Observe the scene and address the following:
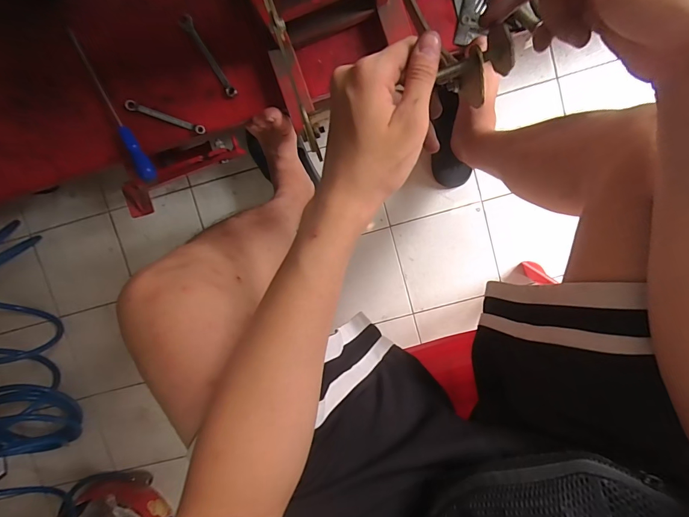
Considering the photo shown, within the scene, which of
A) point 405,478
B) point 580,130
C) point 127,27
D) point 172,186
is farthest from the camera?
point 172,186

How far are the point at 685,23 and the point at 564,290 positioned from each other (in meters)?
0.21

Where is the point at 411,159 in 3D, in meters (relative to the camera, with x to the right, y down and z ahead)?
(0.045, -0.066, 0.249)

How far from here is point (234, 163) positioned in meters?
0.78

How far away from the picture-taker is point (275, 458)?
24.9 cm

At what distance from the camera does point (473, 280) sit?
2.625ft

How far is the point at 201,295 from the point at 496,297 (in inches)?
12.56

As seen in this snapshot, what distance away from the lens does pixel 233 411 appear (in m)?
0.26

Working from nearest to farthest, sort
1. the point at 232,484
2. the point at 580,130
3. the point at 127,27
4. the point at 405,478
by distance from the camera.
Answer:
the point at 232,484
the point at 405,478
the point at 580,130
the point at 127,27

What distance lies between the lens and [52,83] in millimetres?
588

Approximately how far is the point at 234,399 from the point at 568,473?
24.5 centimetres

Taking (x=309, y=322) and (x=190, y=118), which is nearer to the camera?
(x=309, y=322)

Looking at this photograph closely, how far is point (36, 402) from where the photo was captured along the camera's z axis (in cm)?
78.2

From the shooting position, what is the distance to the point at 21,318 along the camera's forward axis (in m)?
0.93

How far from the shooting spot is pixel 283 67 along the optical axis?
567 mm

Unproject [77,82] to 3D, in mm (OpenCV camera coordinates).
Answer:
(-423, -280, 605)

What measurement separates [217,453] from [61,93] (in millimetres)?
630

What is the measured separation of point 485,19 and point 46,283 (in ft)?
3.19

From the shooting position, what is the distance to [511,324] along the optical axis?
39.8cm

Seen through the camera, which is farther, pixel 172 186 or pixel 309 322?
pixel 172 186

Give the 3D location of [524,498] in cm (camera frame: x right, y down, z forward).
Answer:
(13.1, 17.4, 26.5)

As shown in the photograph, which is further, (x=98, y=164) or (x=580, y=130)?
(x=98, y=164)

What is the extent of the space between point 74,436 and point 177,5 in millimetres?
913
